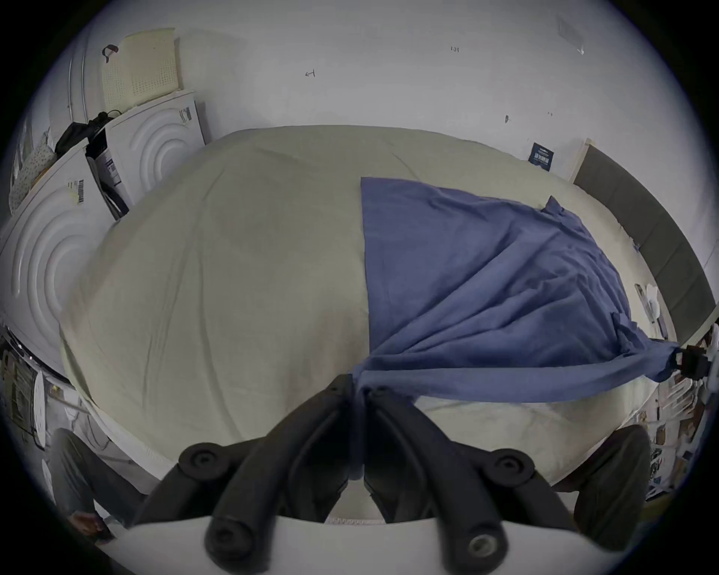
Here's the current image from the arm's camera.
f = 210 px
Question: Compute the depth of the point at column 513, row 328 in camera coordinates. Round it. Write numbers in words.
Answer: seventeen centimetres

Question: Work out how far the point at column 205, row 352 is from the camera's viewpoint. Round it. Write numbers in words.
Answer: seventeen centimetres

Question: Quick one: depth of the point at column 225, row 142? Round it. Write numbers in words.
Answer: sixty-four centimetres

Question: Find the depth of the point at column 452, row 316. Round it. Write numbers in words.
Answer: eighteen centimetres

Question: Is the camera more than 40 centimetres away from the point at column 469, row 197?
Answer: no

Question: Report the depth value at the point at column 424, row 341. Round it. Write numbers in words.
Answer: seventeen centimetres

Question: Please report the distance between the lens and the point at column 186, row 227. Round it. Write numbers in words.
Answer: twenty-eight centimetres

